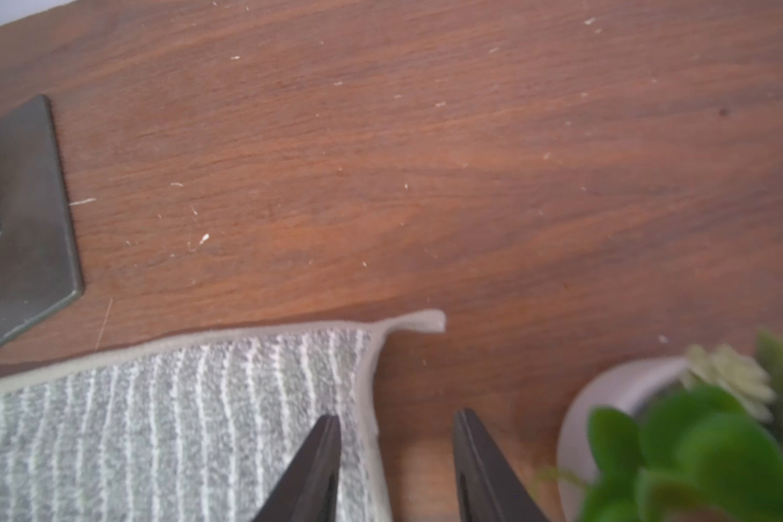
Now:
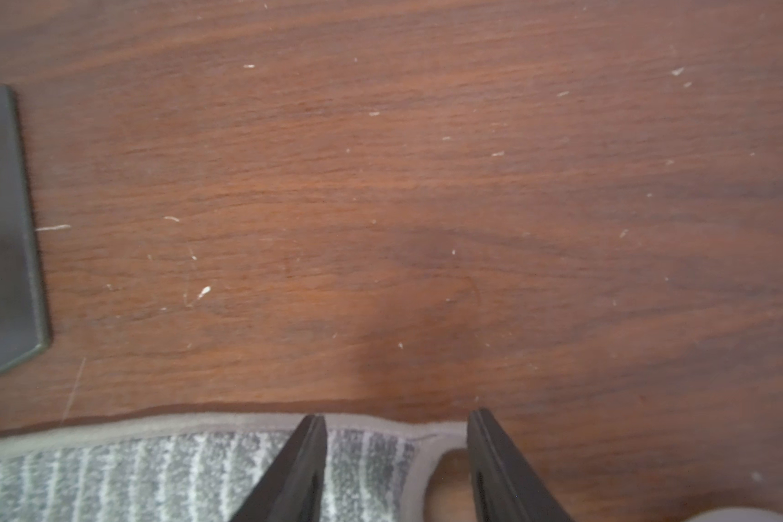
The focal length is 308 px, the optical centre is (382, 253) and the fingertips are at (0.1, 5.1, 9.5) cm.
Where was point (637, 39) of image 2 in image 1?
out of view
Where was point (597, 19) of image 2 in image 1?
out of view
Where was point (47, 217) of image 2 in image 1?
[78, 194]
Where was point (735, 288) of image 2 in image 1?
[642, 190]
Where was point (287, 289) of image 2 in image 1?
[271, 229]
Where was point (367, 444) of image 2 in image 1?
[333, 336]
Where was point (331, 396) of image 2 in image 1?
[309, 309]
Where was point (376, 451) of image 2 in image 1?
[340, 341]
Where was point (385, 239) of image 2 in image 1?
[350, 181]
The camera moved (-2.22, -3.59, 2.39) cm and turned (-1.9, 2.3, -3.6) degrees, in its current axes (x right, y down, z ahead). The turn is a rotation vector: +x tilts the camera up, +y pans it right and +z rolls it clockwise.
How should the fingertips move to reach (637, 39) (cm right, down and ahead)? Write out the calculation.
Same point in image 1: out of view, so can't triangulate
Estimated depth ≈ 14.0 cm
Right of the camera ≈ 11.6 cm
Down from the camera ≈ -9.1 cm
Offset = (right, down, depth) - fingertips = (11.6, -9.1, 14.0) - (0.1, 5.1, 9.5) = (11.5, -14.2, 4.5) cm
Would the fingertips close on that exact spot? no
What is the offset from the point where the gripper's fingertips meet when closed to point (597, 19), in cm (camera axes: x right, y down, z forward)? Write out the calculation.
Same point in image 1: out of view, so can't triangulate
Estimated depth ≈ 14.5 cm
Right of the camera ≈ 10.1 cm
Down from the camera ≈ -10.3 cm
Offset = (right, down, depth) - fingertips = (10.1, -10.3, 14.5) - (0.1, 5.1, 9.5) = (10.0, -15.4, 5.0) cm
Would the fingertips close on that exact spot? no
